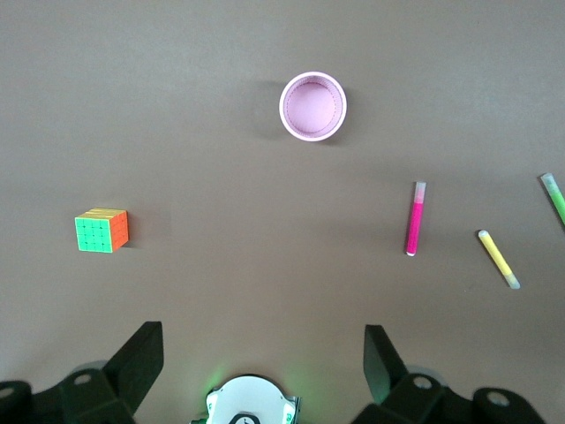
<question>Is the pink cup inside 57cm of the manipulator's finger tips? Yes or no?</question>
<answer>Yes</answer>
